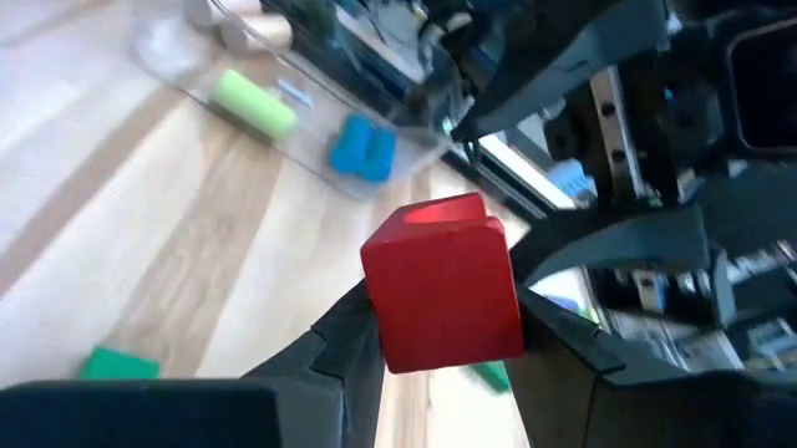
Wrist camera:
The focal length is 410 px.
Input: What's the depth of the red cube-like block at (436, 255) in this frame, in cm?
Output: About 8.2 cm
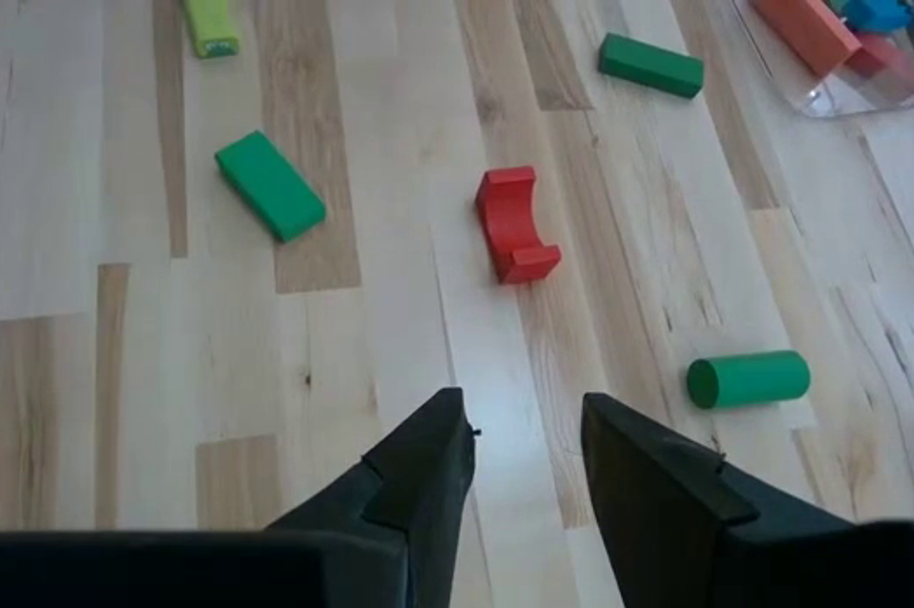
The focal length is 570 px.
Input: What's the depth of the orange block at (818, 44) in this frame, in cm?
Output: About 42.6 cm
